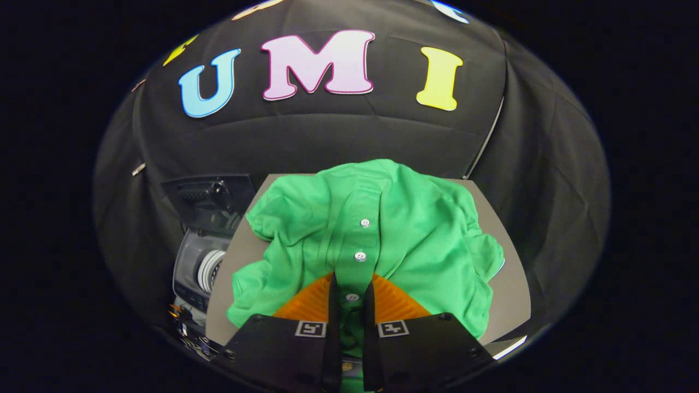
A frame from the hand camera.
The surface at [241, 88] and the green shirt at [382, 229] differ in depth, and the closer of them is the green shirt at [382, 229].
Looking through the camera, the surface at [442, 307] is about 10.3cm away.
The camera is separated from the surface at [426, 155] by 64.7cm.
